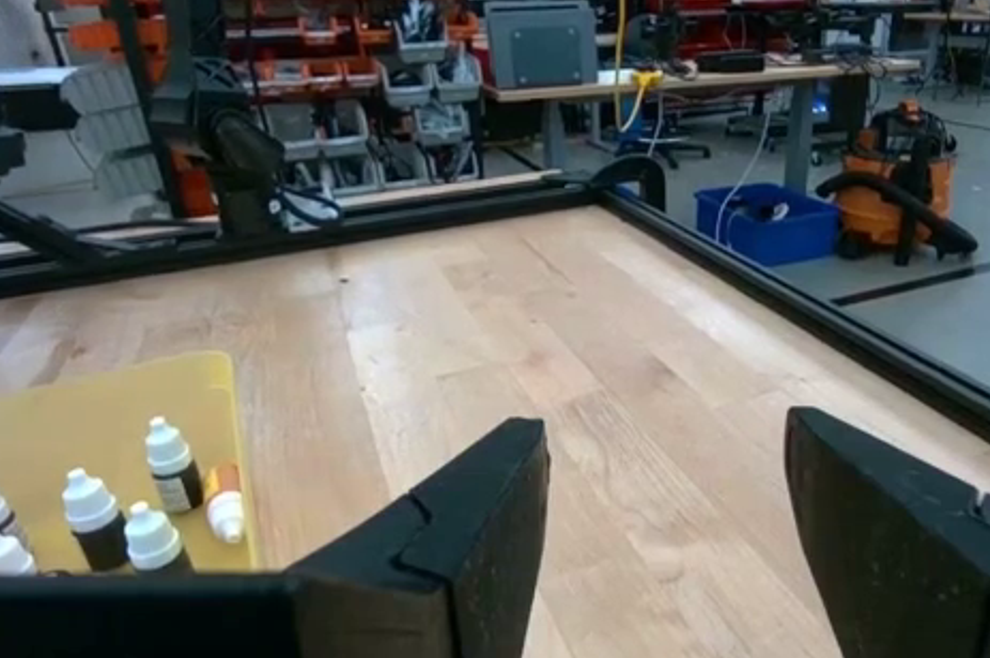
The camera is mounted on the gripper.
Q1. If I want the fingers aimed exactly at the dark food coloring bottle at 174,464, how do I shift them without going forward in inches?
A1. You'd go 8.1 inches left and 4.7 inches down.

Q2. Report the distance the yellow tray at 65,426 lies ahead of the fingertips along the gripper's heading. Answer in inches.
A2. 7.3 inches in the pointing direction.

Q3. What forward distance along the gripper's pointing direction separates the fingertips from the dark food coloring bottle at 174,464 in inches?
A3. Estimated 6.8 inches.

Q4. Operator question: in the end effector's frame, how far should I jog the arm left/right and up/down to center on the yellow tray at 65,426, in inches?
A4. It's 10.3 inches left and 4.2 inches down in the gripper's frame.

